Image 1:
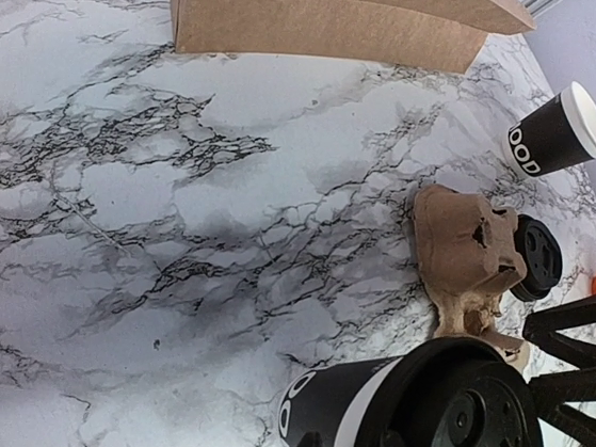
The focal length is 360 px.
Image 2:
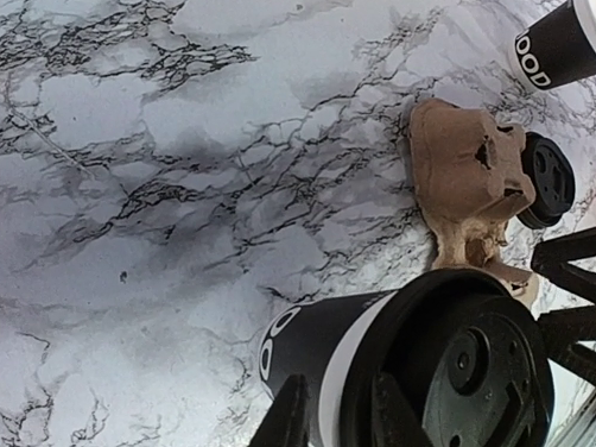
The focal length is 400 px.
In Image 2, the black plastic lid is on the right.
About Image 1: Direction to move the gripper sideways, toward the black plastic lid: right.
